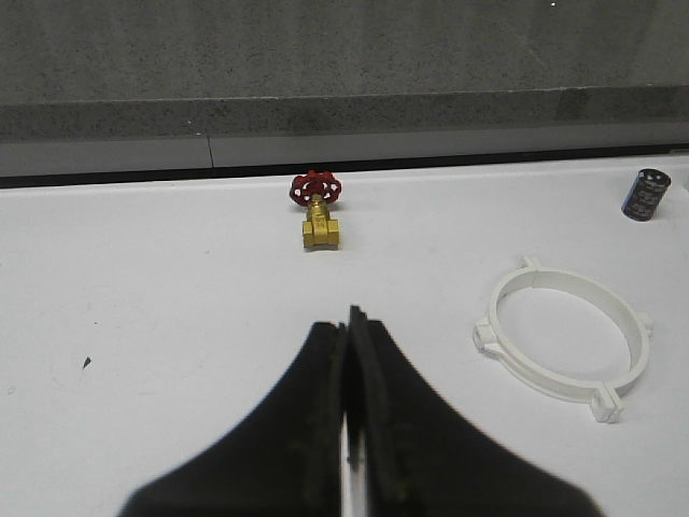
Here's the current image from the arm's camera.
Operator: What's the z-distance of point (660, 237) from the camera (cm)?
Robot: 52.1
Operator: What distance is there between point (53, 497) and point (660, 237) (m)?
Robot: 0.550
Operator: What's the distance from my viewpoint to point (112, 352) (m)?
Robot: 0.408
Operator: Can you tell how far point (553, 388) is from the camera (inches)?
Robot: 15.3
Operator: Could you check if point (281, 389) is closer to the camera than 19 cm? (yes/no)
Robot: Yes.
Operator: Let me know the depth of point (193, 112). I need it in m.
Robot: 0.517
